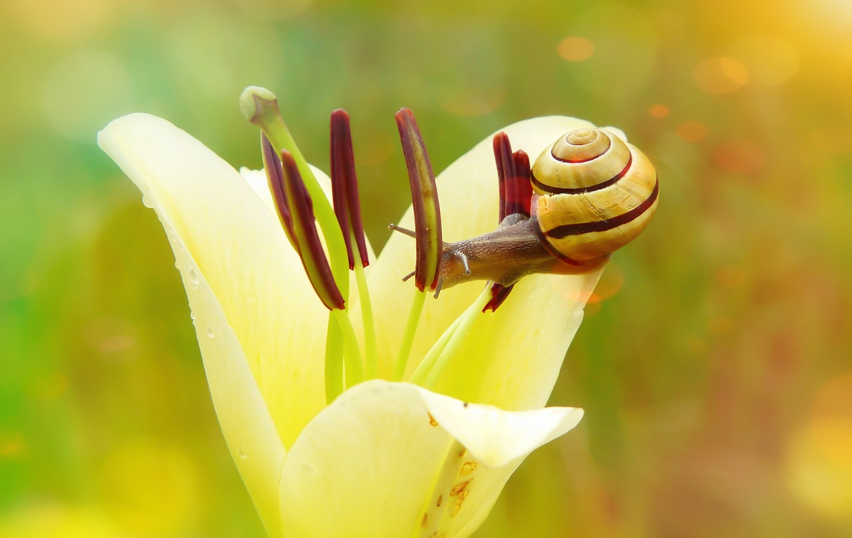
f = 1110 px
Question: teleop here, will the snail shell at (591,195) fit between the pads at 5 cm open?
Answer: yes

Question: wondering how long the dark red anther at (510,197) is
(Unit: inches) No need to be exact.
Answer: approximately 1 in

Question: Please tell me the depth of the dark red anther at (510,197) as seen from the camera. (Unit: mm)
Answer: approximately 170 mm

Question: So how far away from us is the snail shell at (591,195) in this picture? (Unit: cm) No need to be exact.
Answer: approximately 16 cm

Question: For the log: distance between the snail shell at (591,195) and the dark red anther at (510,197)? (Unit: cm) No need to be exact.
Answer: approximately 2 cm

